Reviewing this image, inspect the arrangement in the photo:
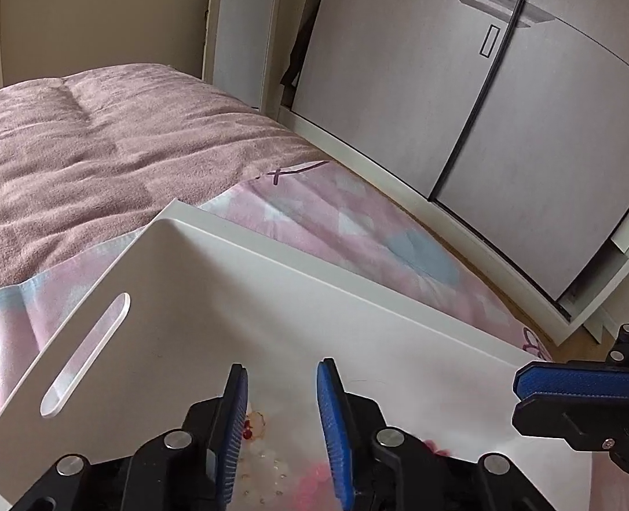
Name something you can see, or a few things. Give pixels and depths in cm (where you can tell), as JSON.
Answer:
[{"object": "white bead bracelet", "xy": [266, 469]}, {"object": "mauve blanket", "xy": [14, 186], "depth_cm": 28.6}, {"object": "white tray", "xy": [332, 284], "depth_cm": 17.3}]

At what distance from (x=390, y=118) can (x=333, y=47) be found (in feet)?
1.504

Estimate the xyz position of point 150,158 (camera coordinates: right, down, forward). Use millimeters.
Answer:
(-187, -117, 372)

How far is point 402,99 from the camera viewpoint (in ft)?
4.613

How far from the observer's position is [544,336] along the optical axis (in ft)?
4.448

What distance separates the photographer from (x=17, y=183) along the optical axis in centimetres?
29.0

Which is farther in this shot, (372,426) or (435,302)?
(435,302)

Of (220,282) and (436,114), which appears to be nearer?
(220,282)

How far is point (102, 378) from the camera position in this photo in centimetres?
15.9

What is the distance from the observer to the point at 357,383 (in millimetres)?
227

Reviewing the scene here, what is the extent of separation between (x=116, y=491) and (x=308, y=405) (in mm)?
184

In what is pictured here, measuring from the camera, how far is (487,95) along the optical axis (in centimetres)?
117.4

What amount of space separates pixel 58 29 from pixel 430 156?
1534 millimetres

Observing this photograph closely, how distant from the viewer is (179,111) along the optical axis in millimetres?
462

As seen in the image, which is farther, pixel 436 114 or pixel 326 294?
pixel 436 114

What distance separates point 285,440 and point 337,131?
1.678 meters

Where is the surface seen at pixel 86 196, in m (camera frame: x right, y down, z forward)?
(-0.227, -0.064, 0.302)

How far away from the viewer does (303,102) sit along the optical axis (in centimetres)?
177.9
